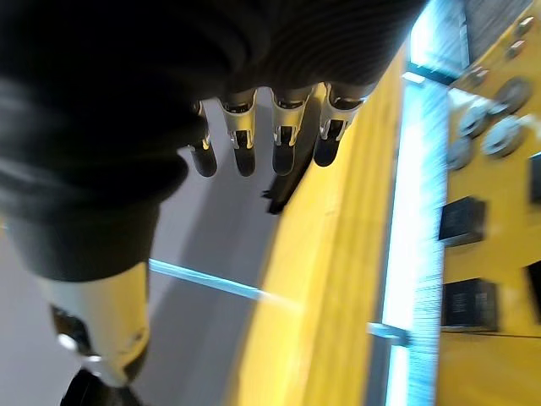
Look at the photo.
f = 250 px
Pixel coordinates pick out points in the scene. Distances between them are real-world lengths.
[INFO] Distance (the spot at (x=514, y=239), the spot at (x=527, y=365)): 22.3 cm
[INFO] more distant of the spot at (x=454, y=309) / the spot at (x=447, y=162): The spot at (x=447, y=162)
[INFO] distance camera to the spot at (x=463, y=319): 51.9 cm
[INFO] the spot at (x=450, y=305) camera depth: 55.3 cm
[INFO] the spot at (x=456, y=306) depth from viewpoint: 53.9 cm
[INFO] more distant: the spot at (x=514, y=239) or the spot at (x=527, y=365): The spot at (x=514, y=239)
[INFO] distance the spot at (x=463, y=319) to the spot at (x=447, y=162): 43.7 cm
